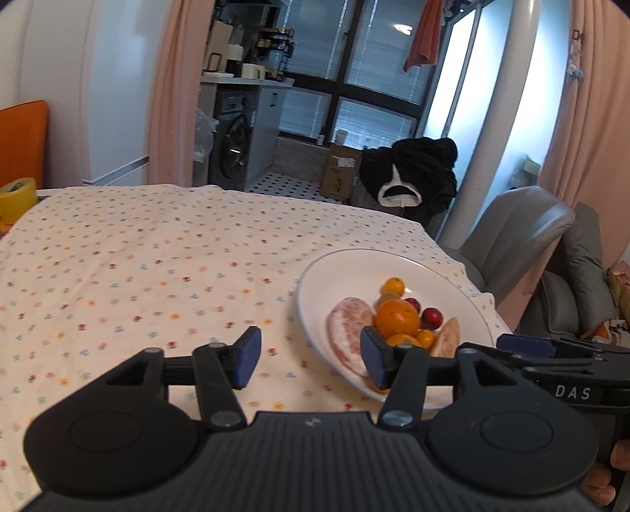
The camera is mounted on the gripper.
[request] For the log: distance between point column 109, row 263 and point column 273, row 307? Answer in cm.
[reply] 18.9 centimeters.
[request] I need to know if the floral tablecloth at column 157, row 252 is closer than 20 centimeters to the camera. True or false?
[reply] False.
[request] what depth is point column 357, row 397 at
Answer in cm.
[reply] 21.5 centimeters.
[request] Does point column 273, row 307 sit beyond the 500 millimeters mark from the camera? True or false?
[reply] False.
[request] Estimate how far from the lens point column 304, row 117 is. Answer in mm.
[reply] 2569 millimeters.
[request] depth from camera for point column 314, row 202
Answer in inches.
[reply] 20.6 inches.
